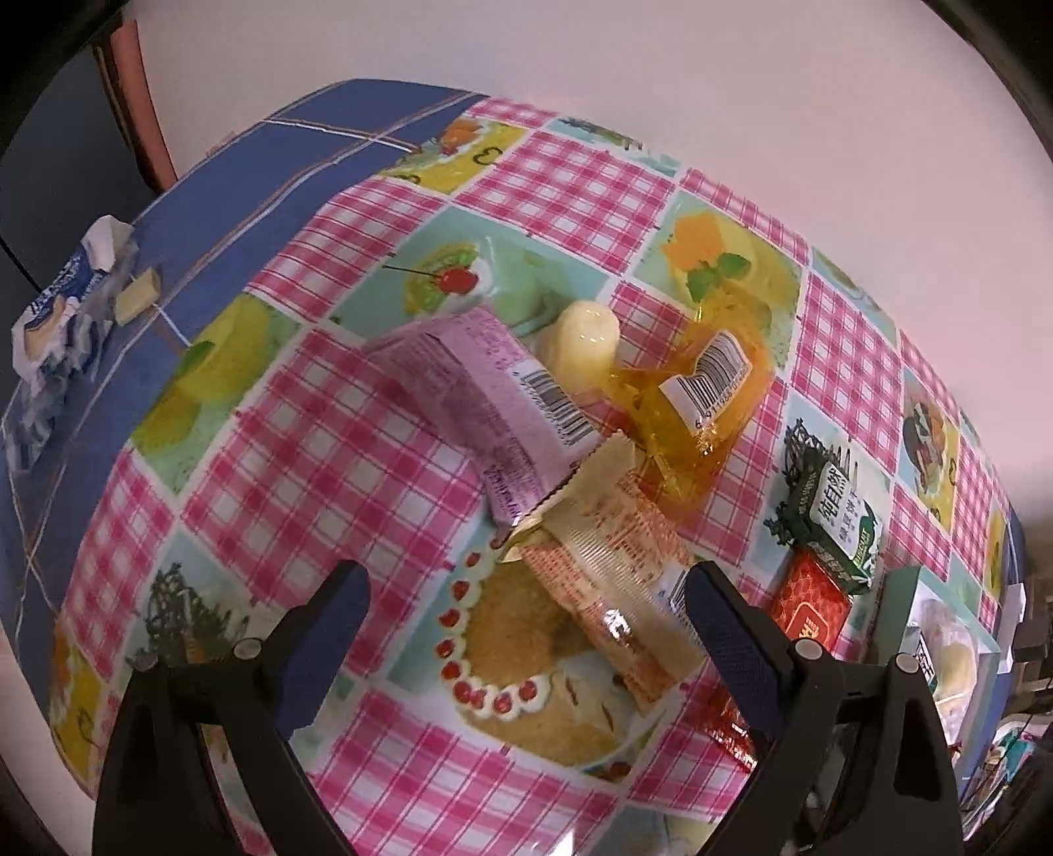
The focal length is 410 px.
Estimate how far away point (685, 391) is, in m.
0.145
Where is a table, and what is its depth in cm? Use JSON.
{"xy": [330, 455], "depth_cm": 16.2}
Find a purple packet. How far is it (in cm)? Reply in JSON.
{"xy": [487, 389], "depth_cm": 14.1}
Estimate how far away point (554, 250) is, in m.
0.217
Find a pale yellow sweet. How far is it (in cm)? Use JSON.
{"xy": [586, 333], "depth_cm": 16.0}
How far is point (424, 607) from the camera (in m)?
0.148
